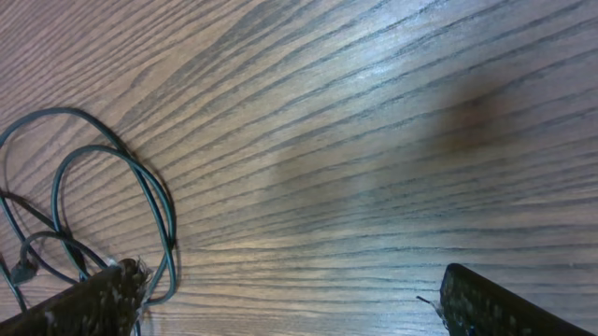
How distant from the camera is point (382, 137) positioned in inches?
5.54

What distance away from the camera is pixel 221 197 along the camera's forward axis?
0.613ft

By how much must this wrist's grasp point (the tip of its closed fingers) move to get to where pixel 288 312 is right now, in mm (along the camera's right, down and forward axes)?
(-5, 57, 96)

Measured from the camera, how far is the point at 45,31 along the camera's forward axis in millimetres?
209

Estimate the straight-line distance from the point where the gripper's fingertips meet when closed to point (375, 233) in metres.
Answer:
0.072

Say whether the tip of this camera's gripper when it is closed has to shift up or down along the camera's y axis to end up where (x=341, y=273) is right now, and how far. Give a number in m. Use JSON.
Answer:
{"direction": "down", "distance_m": 0.024}

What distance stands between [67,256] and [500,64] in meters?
0.341

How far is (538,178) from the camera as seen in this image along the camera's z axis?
0.121m

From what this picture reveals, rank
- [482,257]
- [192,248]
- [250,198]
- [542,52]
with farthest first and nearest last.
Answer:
[192,248], [250,198], [482,257], [542,52]

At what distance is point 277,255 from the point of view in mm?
182

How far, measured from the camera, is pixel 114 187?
22.4 centimetres

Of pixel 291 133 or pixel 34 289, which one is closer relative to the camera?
pixel 291 133

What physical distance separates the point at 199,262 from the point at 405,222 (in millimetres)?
141

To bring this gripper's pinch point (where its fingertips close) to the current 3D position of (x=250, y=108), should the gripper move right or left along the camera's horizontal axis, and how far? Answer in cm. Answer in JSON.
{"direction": "left", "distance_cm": 2.4}

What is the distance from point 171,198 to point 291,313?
0.109 metres

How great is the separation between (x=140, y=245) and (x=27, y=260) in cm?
17.4

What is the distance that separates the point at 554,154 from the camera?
11.7cm

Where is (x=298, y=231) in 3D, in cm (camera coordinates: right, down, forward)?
(0.1, 3.7, 17.2)

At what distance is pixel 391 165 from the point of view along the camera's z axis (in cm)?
14.3

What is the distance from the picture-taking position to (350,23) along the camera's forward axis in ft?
0.436

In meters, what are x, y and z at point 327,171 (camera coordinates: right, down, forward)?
(0.016, 0.002, 0.156)

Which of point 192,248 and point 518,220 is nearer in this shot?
point 518,220

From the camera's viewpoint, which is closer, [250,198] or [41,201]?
[250,198]

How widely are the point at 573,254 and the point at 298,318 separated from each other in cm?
14.3

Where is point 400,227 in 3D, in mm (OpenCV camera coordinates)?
(51, 30, 149)

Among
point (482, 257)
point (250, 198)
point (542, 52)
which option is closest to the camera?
point (542, 52)
